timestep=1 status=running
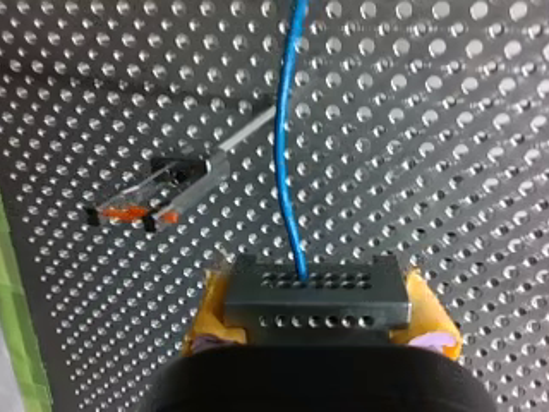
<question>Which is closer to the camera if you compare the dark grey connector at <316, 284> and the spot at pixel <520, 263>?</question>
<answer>the dark grey connector at <316, 284></answer>
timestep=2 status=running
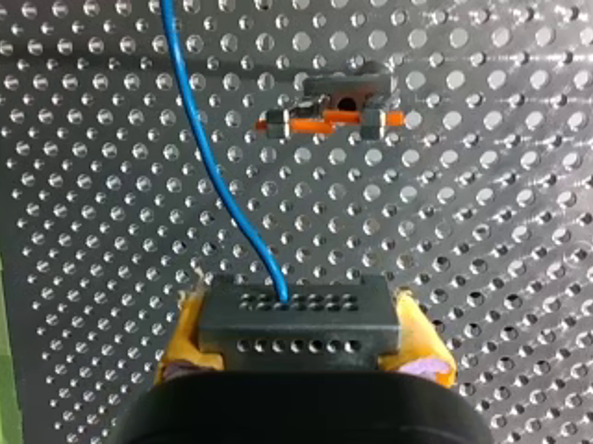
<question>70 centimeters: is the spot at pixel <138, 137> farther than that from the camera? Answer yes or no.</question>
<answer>no</answer>
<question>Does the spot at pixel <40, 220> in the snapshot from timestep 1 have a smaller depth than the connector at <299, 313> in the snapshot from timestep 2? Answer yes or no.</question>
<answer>no</answer>
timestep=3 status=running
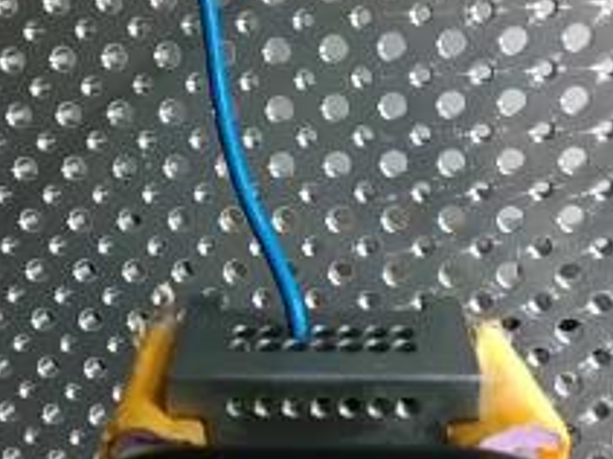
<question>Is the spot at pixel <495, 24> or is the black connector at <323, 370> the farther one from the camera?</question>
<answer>the spot at pixel <495, 24></answer>
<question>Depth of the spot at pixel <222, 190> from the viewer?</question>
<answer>approx. 32.0 centimeters</answer>
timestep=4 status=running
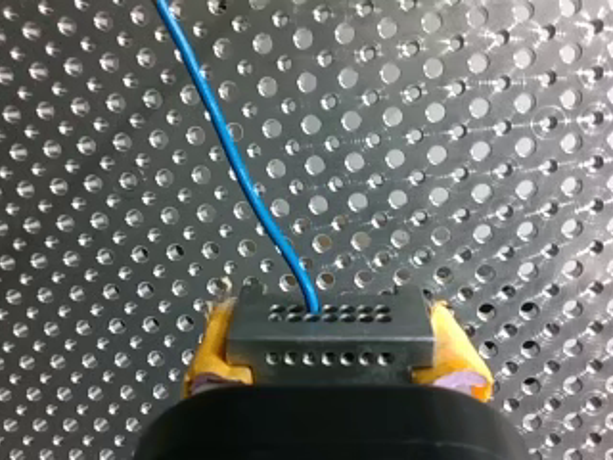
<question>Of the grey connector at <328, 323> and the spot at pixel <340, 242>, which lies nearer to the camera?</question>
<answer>the grey connector at <328, 323></answer>
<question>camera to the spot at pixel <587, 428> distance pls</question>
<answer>approx. 29.0 centimeters</answer>
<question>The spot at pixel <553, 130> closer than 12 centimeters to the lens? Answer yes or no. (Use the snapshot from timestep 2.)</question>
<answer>no</answer>
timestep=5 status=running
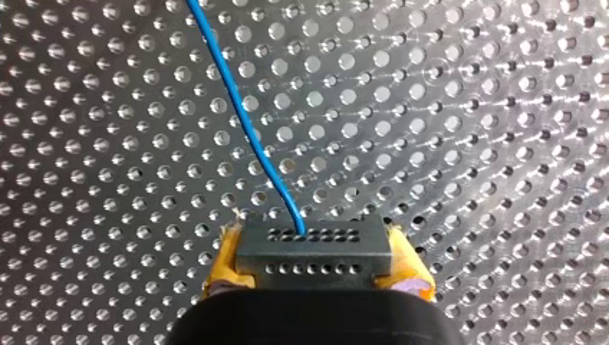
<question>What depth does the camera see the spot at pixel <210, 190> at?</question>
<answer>approx. 28.1 centimeters</answer>
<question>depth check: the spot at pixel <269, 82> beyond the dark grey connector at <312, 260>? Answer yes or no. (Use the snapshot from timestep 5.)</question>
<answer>yes</answer>
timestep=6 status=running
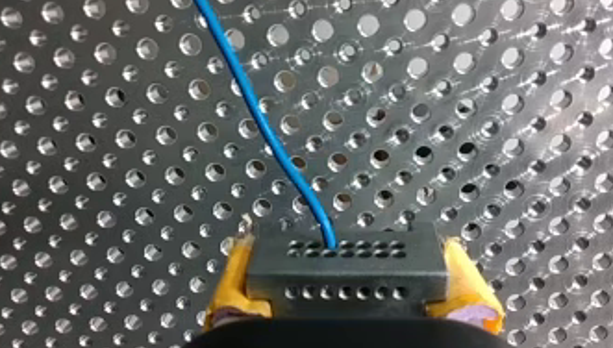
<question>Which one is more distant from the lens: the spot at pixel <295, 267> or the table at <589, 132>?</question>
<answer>the table at <589, 132></answer>
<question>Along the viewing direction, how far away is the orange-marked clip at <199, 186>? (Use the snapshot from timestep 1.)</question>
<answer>approx. 22.5 centimeters</answer>
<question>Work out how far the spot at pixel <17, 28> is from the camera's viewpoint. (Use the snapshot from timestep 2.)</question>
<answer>approx. 32.9 centimeters</answer>
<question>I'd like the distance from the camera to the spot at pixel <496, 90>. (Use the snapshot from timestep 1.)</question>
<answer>approx. 28.8 centimeters</answer>
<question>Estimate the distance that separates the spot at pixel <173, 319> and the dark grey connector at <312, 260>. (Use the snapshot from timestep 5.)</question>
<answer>approx. 21.9 centimeters</answer>
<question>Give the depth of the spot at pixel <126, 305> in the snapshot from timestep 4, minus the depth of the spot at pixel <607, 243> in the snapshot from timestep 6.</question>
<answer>6.4 centimeters</answer>
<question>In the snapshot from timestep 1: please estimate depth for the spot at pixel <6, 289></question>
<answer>approx. 51.3 centimeters</answer>
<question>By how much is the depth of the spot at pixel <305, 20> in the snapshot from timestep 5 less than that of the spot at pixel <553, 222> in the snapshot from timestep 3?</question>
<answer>4.9 centimeters</answer>
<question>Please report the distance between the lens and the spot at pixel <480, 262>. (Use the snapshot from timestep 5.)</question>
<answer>approx. 27.3 centimeters</answer>
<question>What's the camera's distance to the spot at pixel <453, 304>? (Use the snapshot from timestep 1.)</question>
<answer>approx. 35.5 centimeters</answer>
